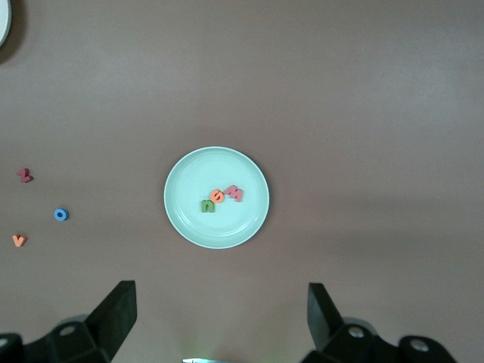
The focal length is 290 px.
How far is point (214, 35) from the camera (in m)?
0.517
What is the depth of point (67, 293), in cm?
63.8
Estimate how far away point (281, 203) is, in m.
0.575
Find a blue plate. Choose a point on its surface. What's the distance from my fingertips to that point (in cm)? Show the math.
Where the fingertips would meet: pixel (224, 289), depth ~ 16.4 cm
Blue plate: pixel (212, 168), depth ~ 55.7 cm
Ahead = object depth - fingertip depth = 55.7 - 16.4 = 39.3 cm
Right of the fingertips ~ -4.8 cm
Down from the fingertips ~ -8.7 cm
Total distance = sqrt(ahead**2 + right**2 + down**2) = sqrt(39.3**2 + (-4.8)**2 + (-8.7)**2) = 40.5 cm
